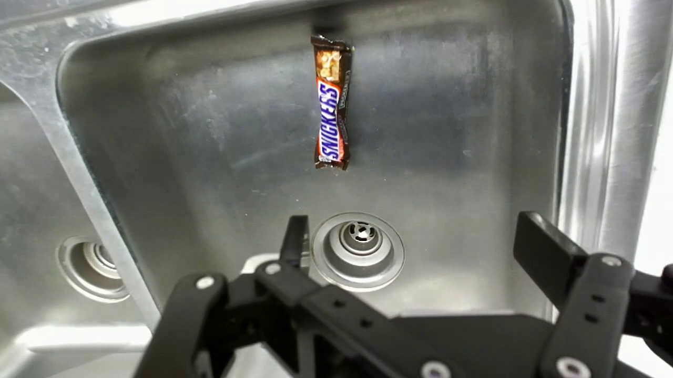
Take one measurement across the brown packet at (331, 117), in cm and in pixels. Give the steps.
True size ≈ 12.1 cm
Edge pixels: (331, 40), (331, 166)
Size in the image = 166 − 40 = 126 px
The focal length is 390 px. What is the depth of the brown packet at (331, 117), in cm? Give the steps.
Distance from the camera = focal length × true size / size in the image = 390 × 12.1 / 126 = 37.5 cm
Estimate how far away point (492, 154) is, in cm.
36.3
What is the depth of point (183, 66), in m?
0.371
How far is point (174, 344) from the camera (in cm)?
8.6
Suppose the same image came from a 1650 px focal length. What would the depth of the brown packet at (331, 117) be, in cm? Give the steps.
Distance from the camera = focal length × true size / size in the image = 1650 × 12.1 / 126 = 158.5 cm
